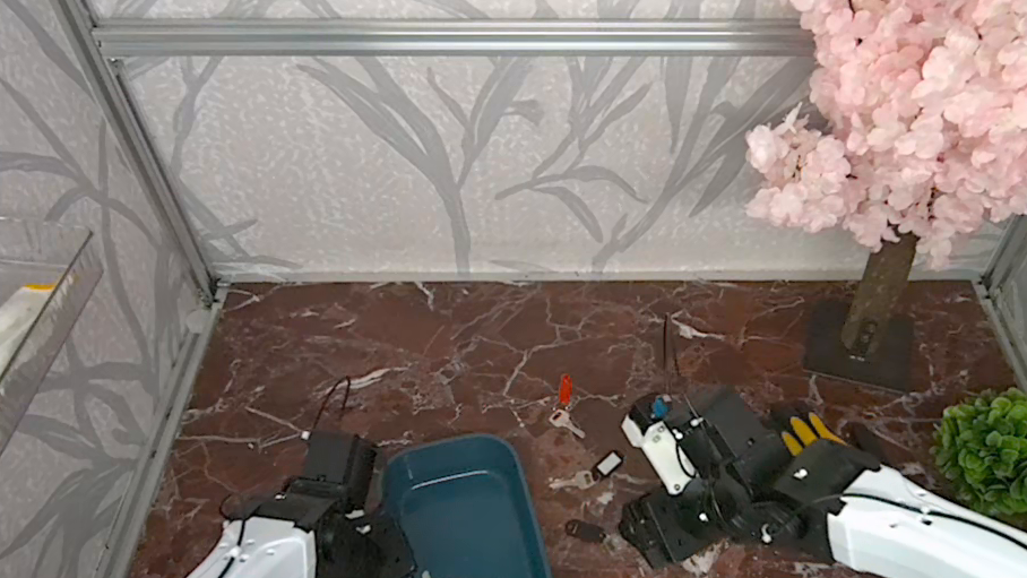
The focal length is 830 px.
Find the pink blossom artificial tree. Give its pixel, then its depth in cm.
(978, 27), 62.9 cm
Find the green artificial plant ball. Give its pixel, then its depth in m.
(1015, 446), 0.877 m
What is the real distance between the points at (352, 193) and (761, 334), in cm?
60.7
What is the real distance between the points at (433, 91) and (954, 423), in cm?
73.3
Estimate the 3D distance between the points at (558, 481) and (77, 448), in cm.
56.5
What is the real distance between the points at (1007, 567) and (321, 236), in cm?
99.7
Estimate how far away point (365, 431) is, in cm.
106.4
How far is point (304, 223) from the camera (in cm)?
119.3
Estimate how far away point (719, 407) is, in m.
0.651
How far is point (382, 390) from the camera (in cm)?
110.2
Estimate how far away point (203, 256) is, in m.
1.215
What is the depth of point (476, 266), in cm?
126.3
